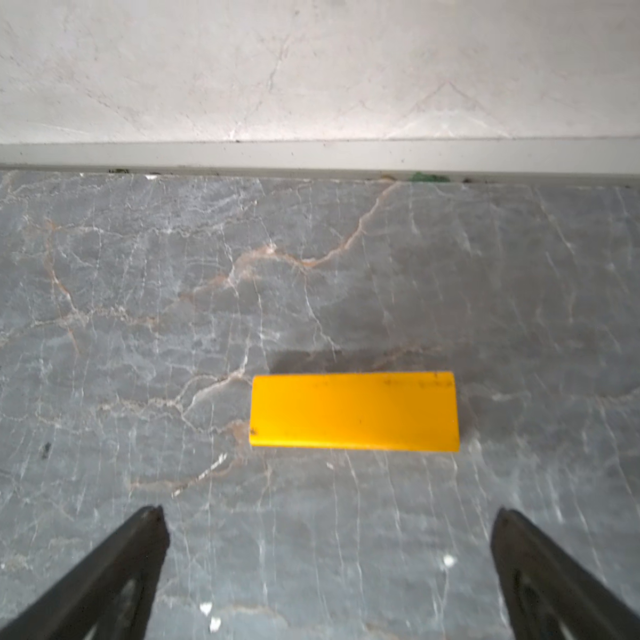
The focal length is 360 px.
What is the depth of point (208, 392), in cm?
18.8
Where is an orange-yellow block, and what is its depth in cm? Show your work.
Location: (333, 409)
Edges: (251, 411), (456, 411)
Span in pixels = 456 − 251 = 205 px
Physical span ≈ 8.8 cm
Distance = focal length × physical span / span in pixels = 360 × 8.8 / 205 = 15.5 cm
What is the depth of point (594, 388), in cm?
14.3
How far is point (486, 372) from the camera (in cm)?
15.5
